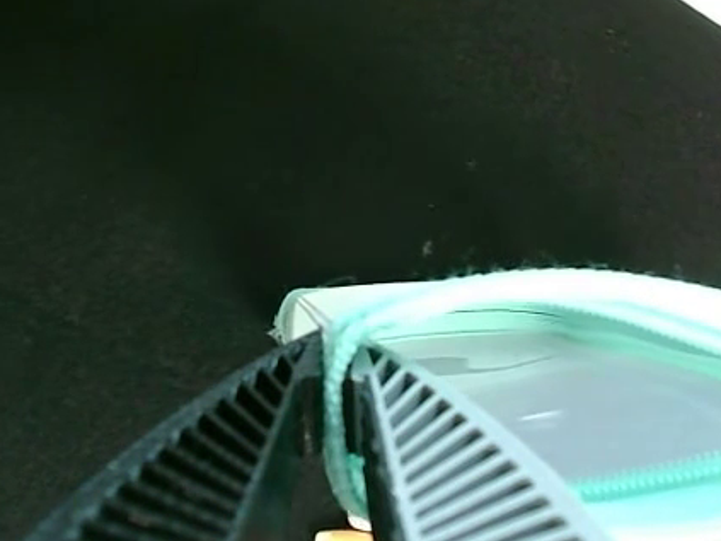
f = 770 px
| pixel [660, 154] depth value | 31 centimeters |
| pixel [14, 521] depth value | 26 centimeters |
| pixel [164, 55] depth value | 27 centimeters |
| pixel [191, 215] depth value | 27 centimeters |
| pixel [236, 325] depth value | 27 centimeters |
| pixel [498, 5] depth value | 29 centimeters |
